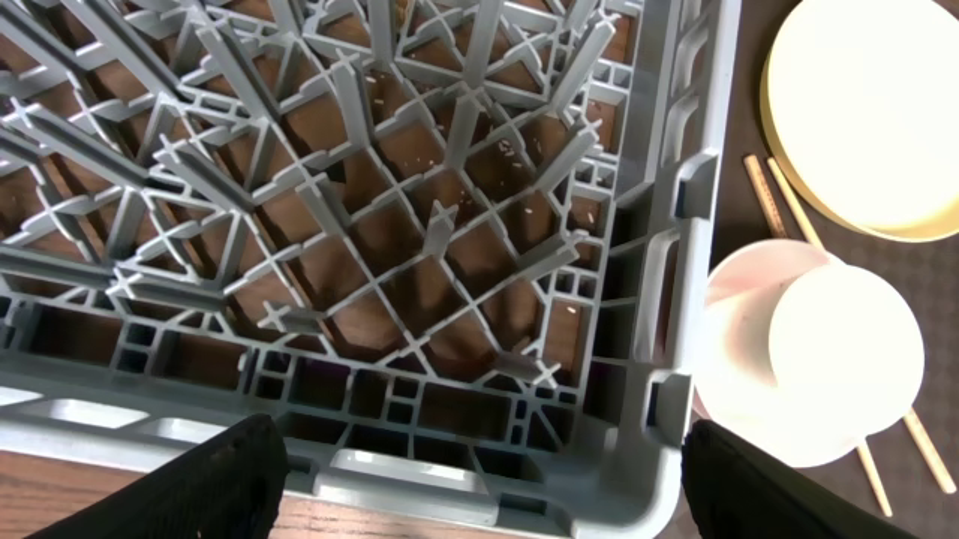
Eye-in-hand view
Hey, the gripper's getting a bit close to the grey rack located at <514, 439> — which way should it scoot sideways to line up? Right.
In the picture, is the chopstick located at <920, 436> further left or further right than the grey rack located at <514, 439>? Right.
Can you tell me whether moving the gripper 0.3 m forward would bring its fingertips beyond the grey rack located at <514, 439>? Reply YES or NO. YES.
